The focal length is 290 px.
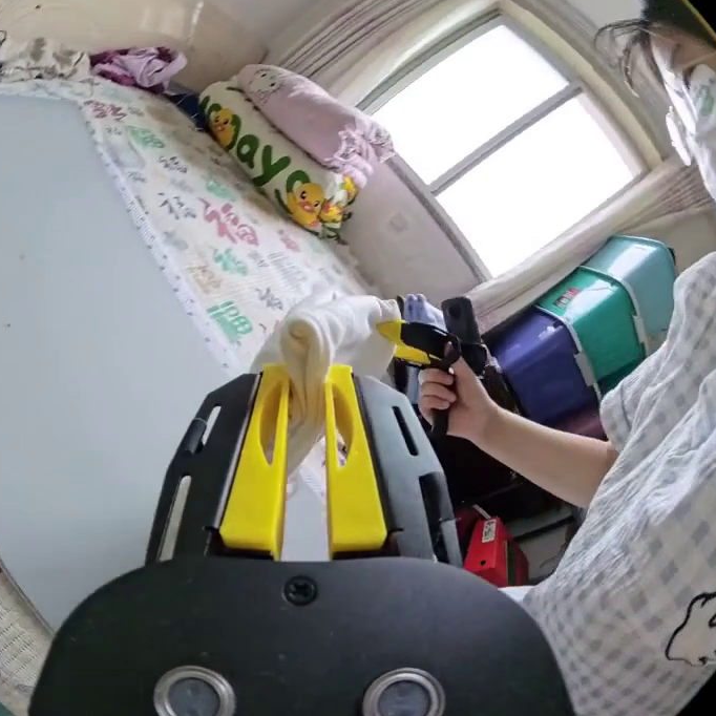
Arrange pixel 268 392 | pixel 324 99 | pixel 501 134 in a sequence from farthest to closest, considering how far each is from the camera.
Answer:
pixel 501 134 → pixel 324 99 → pixel 268 392

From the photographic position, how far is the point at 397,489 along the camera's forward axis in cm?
7.3

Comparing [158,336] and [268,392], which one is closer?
[268,392]

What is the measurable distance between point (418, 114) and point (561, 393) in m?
1.631

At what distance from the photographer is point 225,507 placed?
0.062 m

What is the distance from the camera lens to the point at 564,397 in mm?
1021

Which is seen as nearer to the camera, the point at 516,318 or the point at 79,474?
the point at 79,474

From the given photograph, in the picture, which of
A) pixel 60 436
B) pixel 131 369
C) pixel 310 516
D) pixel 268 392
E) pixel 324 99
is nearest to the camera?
pixel 268 392

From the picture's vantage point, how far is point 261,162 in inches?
38.23

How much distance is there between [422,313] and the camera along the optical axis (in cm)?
92.1

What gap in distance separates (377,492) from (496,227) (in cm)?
182.2

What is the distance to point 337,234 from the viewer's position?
139.3 centimetres

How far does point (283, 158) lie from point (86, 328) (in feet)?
3.293

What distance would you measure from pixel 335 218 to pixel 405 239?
0.441 meters

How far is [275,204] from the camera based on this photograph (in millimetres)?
1088

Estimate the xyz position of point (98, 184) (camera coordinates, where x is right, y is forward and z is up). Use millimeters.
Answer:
(-517, 383, 370)

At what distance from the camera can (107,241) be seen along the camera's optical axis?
357 millimetres

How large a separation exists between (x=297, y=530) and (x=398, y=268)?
140.3 cm

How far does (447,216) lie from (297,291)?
1.075m

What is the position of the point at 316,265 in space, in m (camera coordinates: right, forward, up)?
(-0.149, 1.067, 0.350)

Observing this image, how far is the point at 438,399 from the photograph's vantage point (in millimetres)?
365

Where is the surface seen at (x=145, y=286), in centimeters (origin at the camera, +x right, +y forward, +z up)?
(-34.3, 38.9, 12.1)
